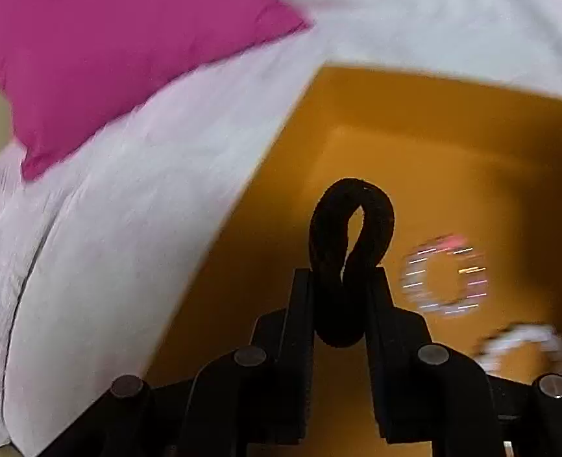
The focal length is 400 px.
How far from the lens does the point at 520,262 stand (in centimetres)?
20.0

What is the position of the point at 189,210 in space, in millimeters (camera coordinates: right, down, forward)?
(-68, -12, 294)

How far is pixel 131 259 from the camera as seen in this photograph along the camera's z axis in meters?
0.280

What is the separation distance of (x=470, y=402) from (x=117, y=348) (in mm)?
237

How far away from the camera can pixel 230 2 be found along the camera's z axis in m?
0.408

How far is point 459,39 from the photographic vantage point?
0.382m

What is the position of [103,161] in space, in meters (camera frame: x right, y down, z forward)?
(-0.174, -0.060, 0.357)

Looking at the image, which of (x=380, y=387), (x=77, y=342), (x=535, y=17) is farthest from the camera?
(x=535, y=17)

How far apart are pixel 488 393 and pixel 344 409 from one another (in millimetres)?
139

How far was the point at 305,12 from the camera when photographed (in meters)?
0.503

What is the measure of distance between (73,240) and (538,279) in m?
0.340

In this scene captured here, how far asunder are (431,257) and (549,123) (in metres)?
0.114

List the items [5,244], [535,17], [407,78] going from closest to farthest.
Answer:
[407,78] → [5,244] → [535,17]

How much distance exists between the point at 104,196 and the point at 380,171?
234 mm

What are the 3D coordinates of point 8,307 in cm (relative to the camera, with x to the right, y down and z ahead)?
(-23.9, 7.6, 28.4)

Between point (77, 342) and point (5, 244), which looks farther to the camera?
point (5, 244)

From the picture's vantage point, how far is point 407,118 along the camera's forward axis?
0.255 metres

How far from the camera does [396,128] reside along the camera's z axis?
0.875 feet

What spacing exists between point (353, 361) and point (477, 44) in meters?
0.368

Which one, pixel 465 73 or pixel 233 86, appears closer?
pixel 465 73

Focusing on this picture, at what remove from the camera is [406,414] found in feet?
0.221

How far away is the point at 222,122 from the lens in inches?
13.96

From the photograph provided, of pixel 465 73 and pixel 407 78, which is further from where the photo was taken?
pixel 465 73
